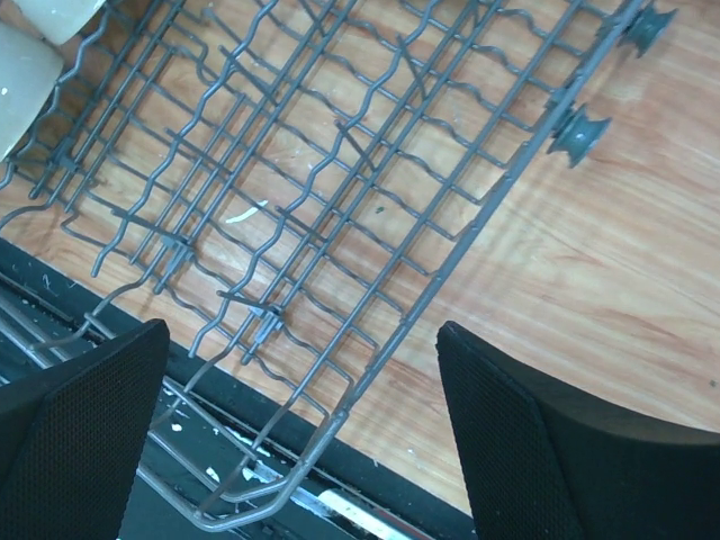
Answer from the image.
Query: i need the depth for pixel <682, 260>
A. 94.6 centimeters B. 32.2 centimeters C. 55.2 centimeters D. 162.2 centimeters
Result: B. 32.2 centimeters
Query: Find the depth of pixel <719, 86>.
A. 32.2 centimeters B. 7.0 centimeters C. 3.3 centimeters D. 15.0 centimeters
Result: A. 32.2 centimeters
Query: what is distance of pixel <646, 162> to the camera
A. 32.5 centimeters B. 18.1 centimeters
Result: A. 32.5 centimeters
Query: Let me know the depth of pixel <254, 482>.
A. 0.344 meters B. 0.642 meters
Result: A. 0.344 meters
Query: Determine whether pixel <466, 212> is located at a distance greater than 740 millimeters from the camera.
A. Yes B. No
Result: B. No
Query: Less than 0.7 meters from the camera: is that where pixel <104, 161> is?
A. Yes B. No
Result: A. Yes
